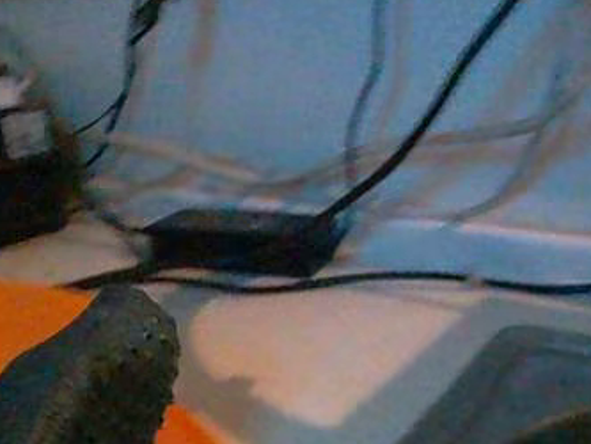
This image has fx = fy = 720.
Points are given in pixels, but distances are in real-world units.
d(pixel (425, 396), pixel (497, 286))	133 mm
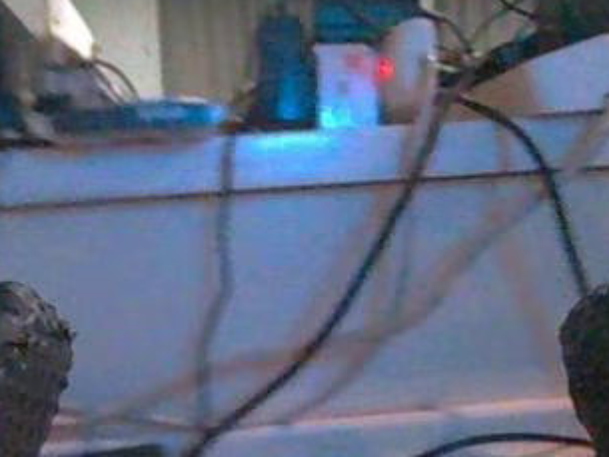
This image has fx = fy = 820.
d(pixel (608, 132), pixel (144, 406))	353 mm
